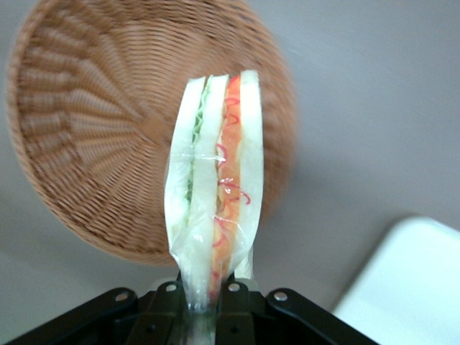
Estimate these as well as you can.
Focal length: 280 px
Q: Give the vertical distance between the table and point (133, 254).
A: 2.3 inches
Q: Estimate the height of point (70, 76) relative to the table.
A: 0.8 inches
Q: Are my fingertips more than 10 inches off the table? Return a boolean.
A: False
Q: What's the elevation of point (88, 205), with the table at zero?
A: 1.4 inches
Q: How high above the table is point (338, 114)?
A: 0.0 inches
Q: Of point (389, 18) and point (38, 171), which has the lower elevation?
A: Point (389, 18)
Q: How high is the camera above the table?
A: 12.3 inches
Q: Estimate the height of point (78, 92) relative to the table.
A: 0.6 inches
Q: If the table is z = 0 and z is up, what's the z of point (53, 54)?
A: 1.5 inches
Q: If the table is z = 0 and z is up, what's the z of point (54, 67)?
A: 1.3 inches
